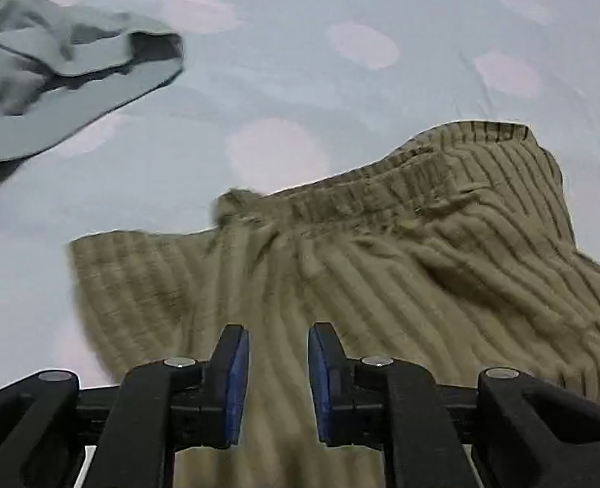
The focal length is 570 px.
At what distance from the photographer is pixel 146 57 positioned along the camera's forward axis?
0.420 metres

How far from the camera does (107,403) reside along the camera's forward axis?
89 millimetres

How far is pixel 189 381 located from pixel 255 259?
19.4 cm

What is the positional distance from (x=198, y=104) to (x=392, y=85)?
0.544ft

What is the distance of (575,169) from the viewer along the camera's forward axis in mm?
428

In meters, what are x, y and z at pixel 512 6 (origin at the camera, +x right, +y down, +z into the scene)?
(0.260, -0.282, 0.603)

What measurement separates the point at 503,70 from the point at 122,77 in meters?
0.353

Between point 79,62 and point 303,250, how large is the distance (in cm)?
24.4

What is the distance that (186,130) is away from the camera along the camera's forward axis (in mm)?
386

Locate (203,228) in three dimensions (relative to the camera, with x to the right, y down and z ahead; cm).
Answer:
(-5.8, -0.9, 33.7)

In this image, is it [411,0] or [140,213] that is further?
[411,0]

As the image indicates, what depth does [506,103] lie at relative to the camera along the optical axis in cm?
47.0

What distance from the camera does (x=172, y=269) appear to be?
29.4 centimetres

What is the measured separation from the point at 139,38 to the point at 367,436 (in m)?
0.399

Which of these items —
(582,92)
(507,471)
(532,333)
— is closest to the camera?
(507,471)

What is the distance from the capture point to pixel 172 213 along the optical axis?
0.340 m

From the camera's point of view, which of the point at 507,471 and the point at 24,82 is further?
the point at 24,82

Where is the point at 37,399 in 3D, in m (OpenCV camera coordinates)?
(-0.042, 0.026, 0.082)

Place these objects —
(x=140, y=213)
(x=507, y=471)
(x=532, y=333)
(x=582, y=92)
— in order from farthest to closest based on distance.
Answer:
1. (x=582, y=92)
2. (x=140, y=213)
3. (x=532, y=333)
4. (x=507, y=471)

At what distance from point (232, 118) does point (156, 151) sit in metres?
0.064

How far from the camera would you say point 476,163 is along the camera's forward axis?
1.178ft

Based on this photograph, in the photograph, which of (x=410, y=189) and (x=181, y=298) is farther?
(x=410, y=189)

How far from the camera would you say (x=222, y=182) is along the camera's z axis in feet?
1.186
